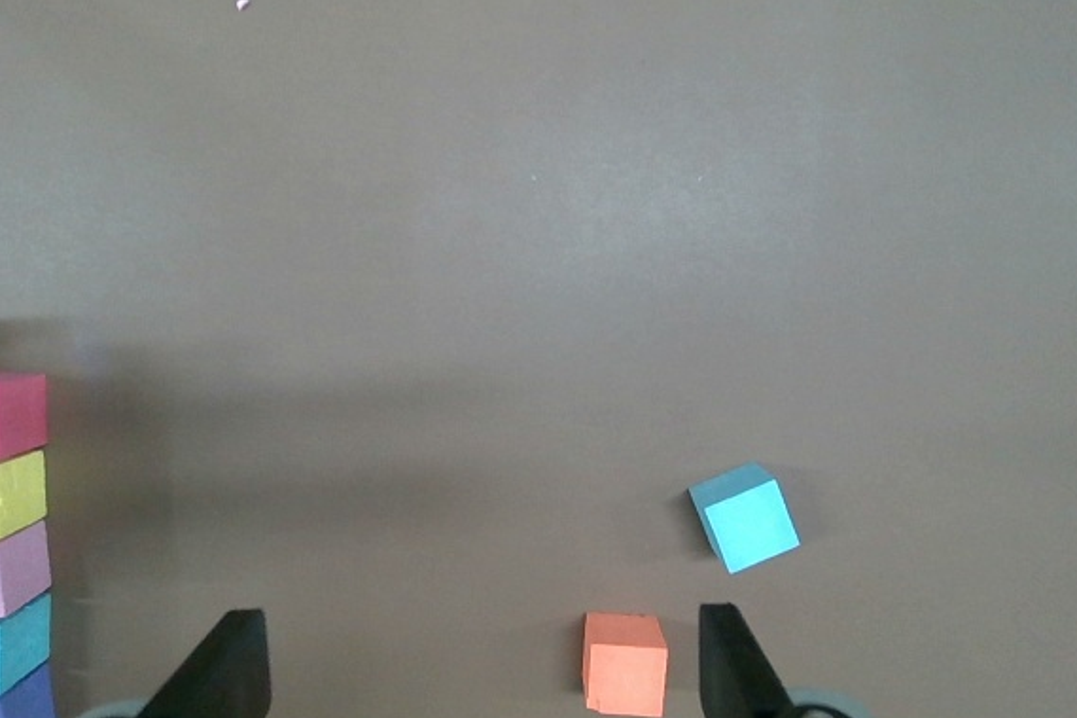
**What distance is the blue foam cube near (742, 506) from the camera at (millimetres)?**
That's 580 millimetres.

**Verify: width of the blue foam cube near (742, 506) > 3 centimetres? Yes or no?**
yes

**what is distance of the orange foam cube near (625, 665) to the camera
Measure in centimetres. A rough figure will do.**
59 centimetres.

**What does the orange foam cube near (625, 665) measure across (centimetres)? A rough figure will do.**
Just about 7 centimetres.

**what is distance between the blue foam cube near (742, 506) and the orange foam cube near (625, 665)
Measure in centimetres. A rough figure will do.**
That's roughly 16 centimetres.

